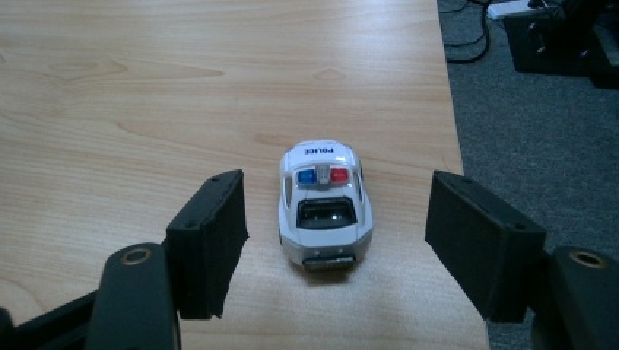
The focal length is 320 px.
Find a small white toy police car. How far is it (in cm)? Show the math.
Position in the image: (324, 203)
Opposite edges: (279, 204), (370, 204)
Apparent size = 370 - 279 = 91 px
Actual size ≈ 3.9 cm
Distance = focal length × actual size / apparent size = 320 × 3.9 / 91 = 13.7 cm
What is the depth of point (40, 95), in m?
0.215
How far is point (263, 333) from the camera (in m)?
0.133
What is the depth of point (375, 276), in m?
0.143
